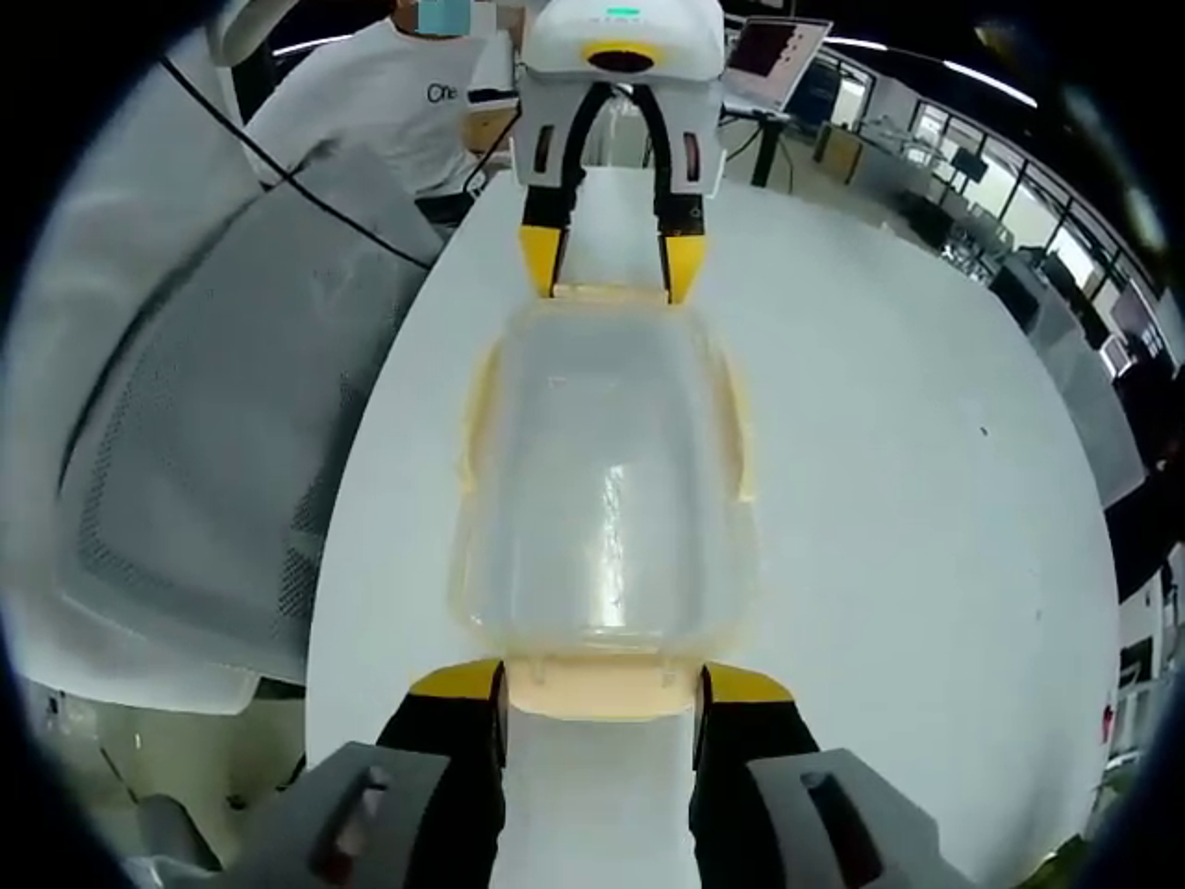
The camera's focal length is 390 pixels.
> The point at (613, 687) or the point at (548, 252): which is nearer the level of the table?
The point at (613, 687).
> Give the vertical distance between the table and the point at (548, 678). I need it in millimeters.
75 millimetres.
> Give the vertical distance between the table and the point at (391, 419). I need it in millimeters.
0 millimetres.
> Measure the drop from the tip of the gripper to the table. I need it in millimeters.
63 millimetres.
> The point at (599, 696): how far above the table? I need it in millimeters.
73 millimetres.
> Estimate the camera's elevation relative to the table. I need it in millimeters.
202 millimetres.
